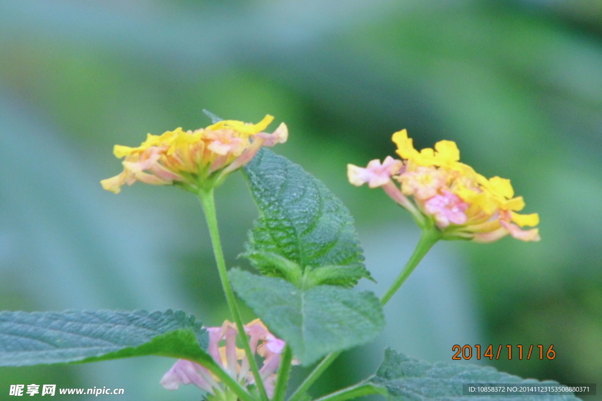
max dimension of the yellow lantana flower cluster at (448, 192) (cm): 3
depth reading for the green leaf at (310, 314) (cm): 13
the yellow lantana flower cluster at (448, 192) camera depth (cm): 14
